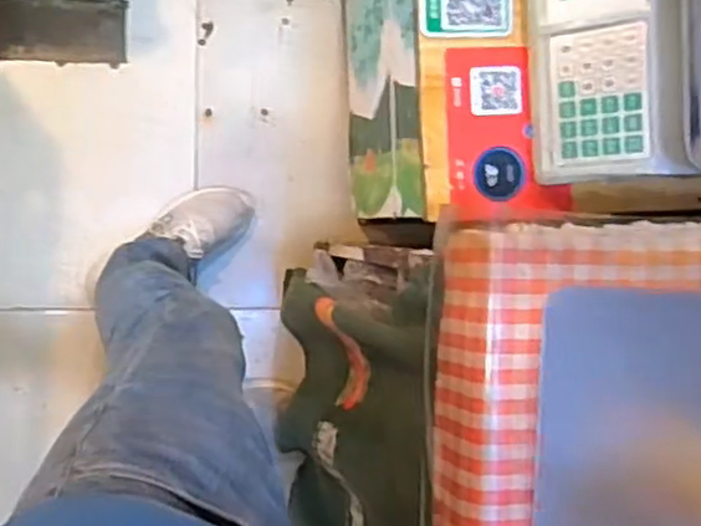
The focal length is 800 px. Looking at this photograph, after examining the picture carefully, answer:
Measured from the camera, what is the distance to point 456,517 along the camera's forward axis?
0.620 meters

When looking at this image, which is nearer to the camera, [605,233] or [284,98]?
[605,233]

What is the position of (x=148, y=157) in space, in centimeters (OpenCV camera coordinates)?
(-35.8, -18.6, 139.1)

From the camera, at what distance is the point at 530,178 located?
78.3cm

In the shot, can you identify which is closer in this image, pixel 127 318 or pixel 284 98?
pixel 127 318

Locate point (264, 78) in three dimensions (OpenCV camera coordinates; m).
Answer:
(-0.157, -0.328, 1.419)

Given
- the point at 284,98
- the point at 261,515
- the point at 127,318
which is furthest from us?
the point at 284,98

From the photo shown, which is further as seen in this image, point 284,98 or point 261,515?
point 284,98

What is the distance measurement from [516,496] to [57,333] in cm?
103.7

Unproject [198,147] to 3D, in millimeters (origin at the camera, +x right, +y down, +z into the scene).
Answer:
(-272, -205, 1404)

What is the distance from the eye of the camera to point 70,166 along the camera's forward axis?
1370 millimetres

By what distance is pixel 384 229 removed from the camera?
147.6 cm

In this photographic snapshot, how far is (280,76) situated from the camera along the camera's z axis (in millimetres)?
1420

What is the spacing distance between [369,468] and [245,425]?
278 mm

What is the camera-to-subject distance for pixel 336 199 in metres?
1.456

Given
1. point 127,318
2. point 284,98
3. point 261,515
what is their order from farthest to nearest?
1. point 284,98
2. point 127,318
3. point 261,515

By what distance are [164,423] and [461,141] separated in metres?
0.379

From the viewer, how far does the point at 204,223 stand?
1.344 m

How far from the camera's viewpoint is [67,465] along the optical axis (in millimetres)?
542

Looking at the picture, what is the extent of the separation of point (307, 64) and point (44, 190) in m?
0.514

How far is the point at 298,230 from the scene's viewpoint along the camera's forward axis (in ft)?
4.843

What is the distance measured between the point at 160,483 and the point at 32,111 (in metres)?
0.998

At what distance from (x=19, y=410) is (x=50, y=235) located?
12.23 inches
